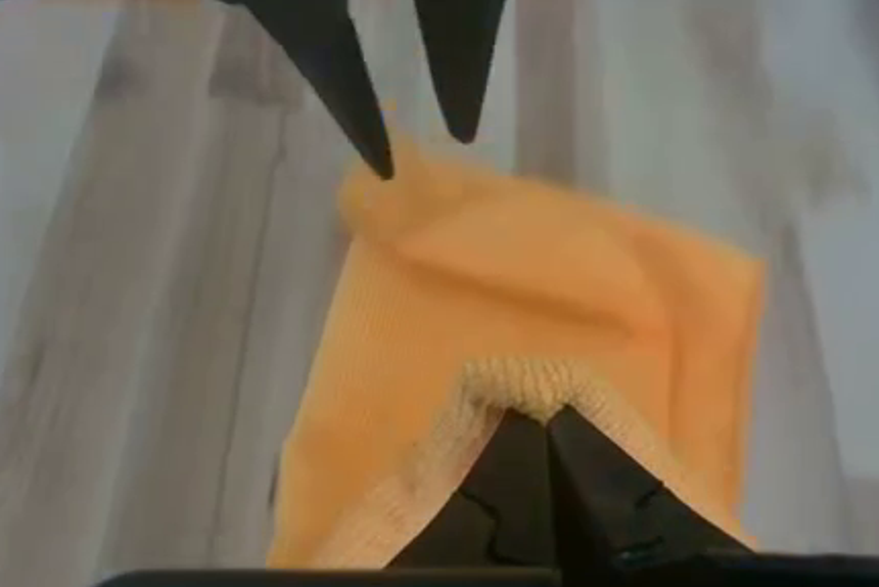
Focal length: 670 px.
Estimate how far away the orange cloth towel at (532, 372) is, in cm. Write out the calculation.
Real size ≈ 16.5 cm
Edge pixels: (318, 354), (746, 390)
Apparent size = √((746 - 318)² + (390 - 354)²) = 430 px
Depth = focal length × real size / apparent size = 670 × 16.5 / 430 = 25.7 cm
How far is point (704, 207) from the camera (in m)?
0.296
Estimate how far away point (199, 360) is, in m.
0.232
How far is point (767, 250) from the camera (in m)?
0.292
